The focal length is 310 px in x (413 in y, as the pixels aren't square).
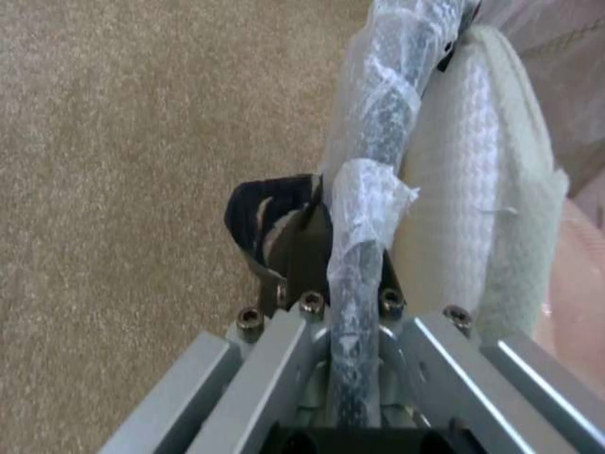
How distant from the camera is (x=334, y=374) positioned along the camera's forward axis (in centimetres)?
9.5

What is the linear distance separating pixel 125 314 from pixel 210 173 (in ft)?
0.451

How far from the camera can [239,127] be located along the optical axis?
37.2 cm

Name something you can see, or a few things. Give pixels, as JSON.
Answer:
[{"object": "clear bag", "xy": [372, 190]}]

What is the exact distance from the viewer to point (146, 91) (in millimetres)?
342

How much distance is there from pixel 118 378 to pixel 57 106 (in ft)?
0.694

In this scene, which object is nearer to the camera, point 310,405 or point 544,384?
point 544,384

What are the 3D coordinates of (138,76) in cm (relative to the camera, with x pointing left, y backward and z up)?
(18.2, -34.3, 12.8)

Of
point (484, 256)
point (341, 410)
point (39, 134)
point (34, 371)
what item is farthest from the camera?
point (39, 134)

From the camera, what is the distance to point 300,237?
0.128 meters

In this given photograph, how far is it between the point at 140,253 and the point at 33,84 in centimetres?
16.6

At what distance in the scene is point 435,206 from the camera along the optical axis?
15.6 centimetres

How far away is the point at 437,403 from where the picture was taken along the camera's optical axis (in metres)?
0.081

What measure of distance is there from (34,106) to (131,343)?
0.200m

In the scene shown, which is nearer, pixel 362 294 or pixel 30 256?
pixel 362 294

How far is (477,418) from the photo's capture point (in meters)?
0.067

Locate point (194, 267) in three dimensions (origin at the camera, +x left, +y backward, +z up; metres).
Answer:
(0.109, -0.314, -0.029)

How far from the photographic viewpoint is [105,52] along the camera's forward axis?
1.106 ft
